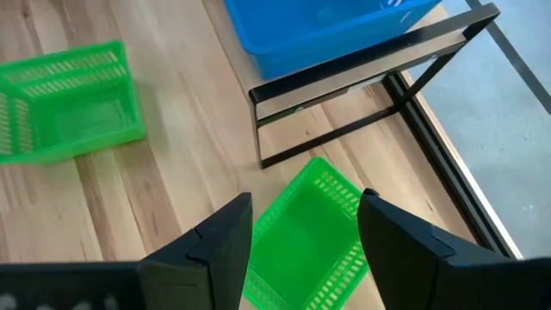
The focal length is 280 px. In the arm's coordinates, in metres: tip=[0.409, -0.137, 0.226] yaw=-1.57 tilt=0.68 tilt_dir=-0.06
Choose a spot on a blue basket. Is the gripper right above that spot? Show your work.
Blue basket: at (320, 20)
Going straight down, the gripper lands at: (281, 232)
Gap right in the picture ≈ 0.029 m
Gap up in the picture ≈ 0.178 m
Picture right, in the arm's axes = (cos(yaw), sin(yaw)) = (cos(-1.57), sin(-1.57)) = (0.001, -1.000)
Picture up, in the arm's axes = (-sin(yaw), cos(yaw)) = (1.000, 0.001)
Move = gap right × picture right + gap up × picture up = 0.029 × (0.001, -1.000) + 0.178 × (1.000, 0.001) = (0.178, -0.029) m
Target = tip + move = (0.409, -0.137) + (0.178, -0.029) = (0.587, -0.166) m
Length of the move = √(0.178² + (-0.029)²) = 0.180 m
Lined up (within 0.02 m)? 0.180 ≥ 0.02, so no
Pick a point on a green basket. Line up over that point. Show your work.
Green basket: at (71, 114)
Going straight down, the gripper lands at: (281, 232)
Gap right in the picture ≈ -0.268 m
Gap up in the picture ≈ 0.141 m
Picture right, in the arm's axes = (cos(yaw), sin(yaw)) = (cos(-1.57), sin(-1.57)) = (0.001, -1.000)
Picture up, in the arm's axes = (-sin(yaw), cos(yaw)) = (1.000, 0.001)
Move = gap right × picture right + gap up × picture up = -0.268 × (0.001, -1.000) + 0.141 × (1.000, 0.001) = (0.141, 0.268) m
Target = tip + move = (0.409, -0.137) + (0.141, 0.268) = (0.550, 0.131) m
Length of the move = √(0.141² + 0.268²) = 0.303 m
Lined up already (within 0.02 m)? 0.303 ≥ 0.02, so no
